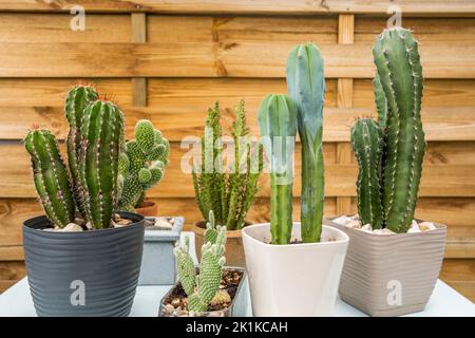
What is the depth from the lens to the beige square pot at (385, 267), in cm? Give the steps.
Edge pixels: (327, 224), (444, 225)
Physical size across the line of sight ≈ 17.3 cm
Apparent size = √((444 - 327)² + (225 - 224)²) = 117 px
Focal length ≈ 430 px
Distance = focal length × physical size / apparent size = 430 × 17.3 / 117 = 63.6 cm
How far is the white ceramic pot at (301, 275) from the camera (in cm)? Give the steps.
Edge pixels: (241, 240), (349, 240)
Physical size across the line of sight ≈ 13.7 cm
Apparent size = 349 - 241 = 108 px
Distance = focal length × physical size / apparent size = 430 × 13.7 / 108 = 54.5 cm
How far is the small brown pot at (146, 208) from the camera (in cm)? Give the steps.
Edge pixels: (135, 209), (157, 209)
Physical size across the line of sight ≈ 5.1 cm
Apparent size = 157 - 135 = 22 px
Distance = focal length × physical size / apparent size = 430 × 5.1 / 22 = 99.7 cm
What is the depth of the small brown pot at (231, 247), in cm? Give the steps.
Edge pixels: (195, 244), (242, 244)
Physical size across the line of sight ≈ 8.6 cm
Apparent size = 242 - 195 = 47 px
Distance = focal length × physical size / apparent size = 430 × 8.6 / 47 = 78.7 cm
